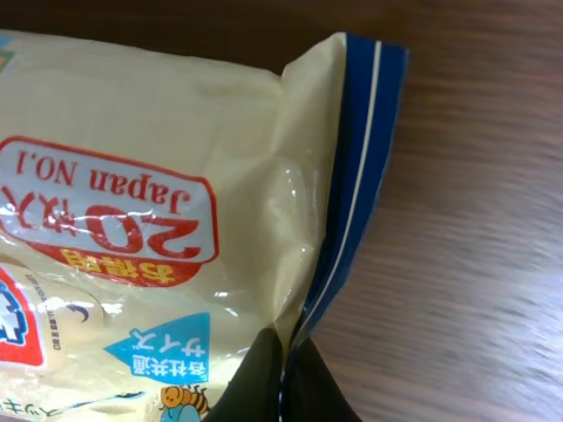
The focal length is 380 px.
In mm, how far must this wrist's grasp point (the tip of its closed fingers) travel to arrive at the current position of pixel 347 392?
26

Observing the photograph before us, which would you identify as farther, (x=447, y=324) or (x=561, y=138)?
(x=447, y=324)

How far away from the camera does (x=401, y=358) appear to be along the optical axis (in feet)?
0.311

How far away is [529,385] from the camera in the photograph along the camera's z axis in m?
0.088

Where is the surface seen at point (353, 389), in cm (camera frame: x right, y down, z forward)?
(2.0, 4.9, 10.4)

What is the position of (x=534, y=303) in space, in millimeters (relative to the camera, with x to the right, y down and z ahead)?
(53, 19, 79)

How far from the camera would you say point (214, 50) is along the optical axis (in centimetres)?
7.6

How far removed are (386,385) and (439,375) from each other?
1.4cm

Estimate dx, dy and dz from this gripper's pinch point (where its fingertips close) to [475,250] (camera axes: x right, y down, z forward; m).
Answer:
(0.040, -0.027, -0.017)

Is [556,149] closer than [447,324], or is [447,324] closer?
[556,149]

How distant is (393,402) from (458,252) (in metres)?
0.049

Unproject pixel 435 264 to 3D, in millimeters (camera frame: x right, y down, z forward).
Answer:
(33, 11, 81)

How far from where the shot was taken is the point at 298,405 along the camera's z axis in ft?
0.204

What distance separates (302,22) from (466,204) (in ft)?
0.153

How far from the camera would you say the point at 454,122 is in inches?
2.70

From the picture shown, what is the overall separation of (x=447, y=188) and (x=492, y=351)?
4.2cm

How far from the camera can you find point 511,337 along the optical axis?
0.084m

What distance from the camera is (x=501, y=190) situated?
7.1 centimetres

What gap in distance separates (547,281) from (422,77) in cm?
4.9

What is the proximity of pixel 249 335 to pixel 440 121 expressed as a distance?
0.062 metres

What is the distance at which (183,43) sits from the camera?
3.04 inches

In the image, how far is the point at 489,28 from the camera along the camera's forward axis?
0.201ft
